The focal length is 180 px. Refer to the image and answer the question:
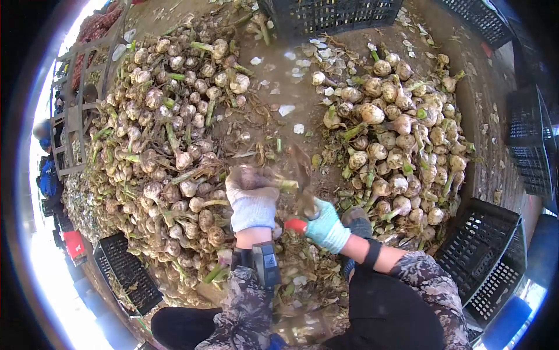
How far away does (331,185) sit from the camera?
48.6 cm

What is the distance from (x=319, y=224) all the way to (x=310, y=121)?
0.975 ft

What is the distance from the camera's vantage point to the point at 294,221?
0.983 ft

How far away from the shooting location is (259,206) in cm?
28.9

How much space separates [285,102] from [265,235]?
0.36m

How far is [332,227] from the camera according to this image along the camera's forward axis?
297 mm

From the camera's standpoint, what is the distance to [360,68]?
0.45 metres

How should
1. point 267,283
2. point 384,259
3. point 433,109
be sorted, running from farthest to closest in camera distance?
1. point 433,109
2. point 384,259
3. point 267,283

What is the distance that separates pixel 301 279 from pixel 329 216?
268 mm

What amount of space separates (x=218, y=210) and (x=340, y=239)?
323 mm

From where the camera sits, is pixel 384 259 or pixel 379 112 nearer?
pixel 384 259

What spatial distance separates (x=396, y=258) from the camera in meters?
0.25

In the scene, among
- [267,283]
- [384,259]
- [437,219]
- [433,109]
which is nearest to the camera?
[267,283]

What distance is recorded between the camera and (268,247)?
0.23 metres

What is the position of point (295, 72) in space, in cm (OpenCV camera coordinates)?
(0.0, -30.9, 45.6)

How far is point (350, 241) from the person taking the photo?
0.948 feet

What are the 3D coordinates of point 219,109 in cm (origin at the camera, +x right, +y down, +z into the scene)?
(-23.5, -21.5, 48.9)

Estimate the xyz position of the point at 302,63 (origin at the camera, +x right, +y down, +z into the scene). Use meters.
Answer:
(0.022, -0.342, 0.451)

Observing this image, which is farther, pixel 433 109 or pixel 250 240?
pixel 433 109

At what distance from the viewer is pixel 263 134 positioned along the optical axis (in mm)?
483

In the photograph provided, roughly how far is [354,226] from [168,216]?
491mm

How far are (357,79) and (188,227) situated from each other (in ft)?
2.05
